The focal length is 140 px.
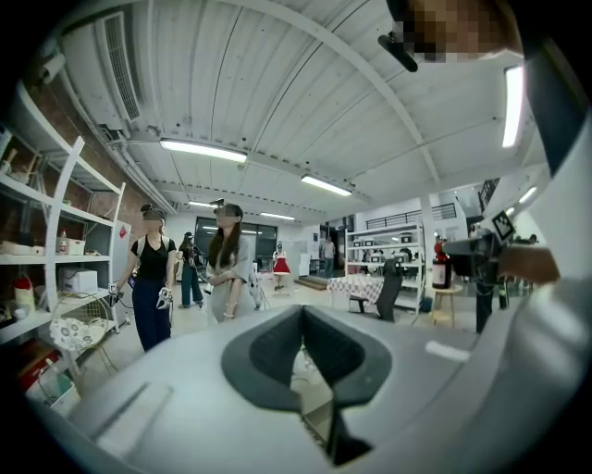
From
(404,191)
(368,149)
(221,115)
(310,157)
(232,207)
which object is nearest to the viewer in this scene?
(232,207)

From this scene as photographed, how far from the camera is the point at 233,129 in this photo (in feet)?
5.143

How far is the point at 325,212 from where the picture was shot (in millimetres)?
4833

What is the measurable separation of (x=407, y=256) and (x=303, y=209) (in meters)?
3.328

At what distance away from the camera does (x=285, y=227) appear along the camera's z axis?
16.399ft

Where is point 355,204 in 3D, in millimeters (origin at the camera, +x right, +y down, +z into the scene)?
(1756, -1004, 4119)

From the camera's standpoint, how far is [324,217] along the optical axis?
15.712ft

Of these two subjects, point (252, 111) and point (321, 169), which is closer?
point (252, 111)

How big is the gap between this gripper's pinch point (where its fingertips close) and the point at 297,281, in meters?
5.403

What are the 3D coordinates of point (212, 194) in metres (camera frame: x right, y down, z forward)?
(-2.343, -1.119, 3.331)

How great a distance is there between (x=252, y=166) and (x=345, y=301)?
363.6cm

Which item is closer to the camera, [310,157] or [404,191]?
[310,157]

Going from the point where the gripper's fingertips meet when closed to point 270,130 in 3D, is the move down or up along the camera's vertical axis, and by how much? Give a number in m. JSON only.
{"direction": "up", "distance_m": 1.535}

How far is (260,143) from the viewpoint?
189.3cm

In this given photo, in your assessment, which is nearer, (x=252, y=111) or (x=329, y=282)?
(x=252, y=111)

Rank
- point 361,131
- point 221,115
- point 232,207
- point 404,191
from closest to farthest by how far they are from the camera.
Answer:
point 232,207 < point 221,115 < point 361,131 < point 404,191

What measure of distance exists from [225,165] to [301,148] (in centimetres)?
151.8

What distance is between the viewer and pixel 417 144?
156.7 cm

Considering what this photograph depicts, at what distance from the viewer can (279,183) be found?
10.476 feet

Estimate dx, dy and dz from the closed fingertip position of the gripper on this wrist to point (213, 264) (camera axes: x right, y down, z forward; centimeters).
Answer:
(-64.3, 15.4, 81.7)

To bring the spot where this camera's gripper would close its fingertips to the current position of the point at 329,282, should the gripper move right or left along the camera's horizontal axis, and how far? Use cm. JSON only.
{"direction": "right", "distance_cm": 56.6}

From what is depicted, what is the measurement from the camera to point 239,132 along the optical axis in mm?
1651

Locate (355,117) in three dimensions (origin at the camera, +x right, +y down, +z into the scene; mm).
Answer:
(708, -1499, 1367)

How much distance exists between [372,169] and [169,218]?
598.0cm

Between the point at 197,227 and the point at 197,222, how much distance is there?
0.166 meters

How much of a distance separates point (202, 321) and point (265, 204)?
3369 mm

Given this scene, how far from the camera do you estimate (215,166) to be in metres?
2.370
